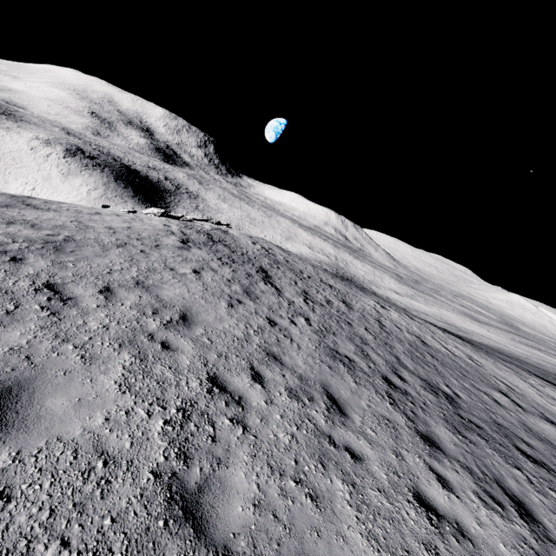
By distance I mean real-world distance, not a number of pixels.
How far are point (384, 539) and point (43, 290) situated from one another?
7342mm

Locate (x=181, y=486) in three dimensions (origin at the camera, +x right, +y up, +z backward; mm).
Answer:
(-1162, -2507, -3336)

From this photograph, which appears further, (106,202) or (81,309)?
(106,202)

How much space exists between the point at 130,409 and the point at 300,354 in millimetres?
4767

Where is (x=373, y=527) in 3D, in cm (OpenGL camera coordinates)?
(134, -350, -389)

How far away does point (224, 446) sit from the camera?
4.10 m

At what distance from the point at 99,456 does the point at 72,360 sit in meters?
1.77

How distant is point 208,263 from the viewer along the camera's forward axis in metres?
12.4

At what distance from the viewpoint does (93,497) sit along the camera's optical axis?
114 inches

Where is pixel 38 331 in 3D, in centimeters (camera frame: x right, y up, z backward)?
(-400, -89, -464)

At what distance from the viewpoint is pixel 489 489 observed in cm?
578

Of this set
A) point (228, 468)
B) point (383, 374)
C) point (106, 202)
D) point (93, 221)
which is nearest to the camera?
point (228, 468)

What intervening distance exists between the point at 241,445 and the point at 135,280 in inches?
221

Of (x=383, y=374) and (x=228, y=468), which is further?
(x=383, y=374)

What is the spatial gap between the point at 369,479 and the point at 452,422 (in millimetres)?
4756

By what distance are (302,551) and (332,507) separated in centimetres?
82

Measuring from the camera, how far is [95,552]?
2523 mm

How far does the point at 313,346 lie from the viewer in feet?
28.8

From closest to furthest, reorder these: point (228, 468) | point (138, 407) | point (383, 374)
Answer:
point (228, 468) < point (138, 407) < point (383, 374)

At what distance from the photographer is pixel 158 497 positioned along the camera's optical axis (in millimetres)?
3135

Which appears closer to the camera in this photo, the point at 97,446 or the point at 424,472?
the point at 97,446

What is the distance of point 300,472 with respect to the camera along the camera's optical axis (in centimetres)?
423

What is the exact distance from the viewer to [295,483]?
13.2 ft
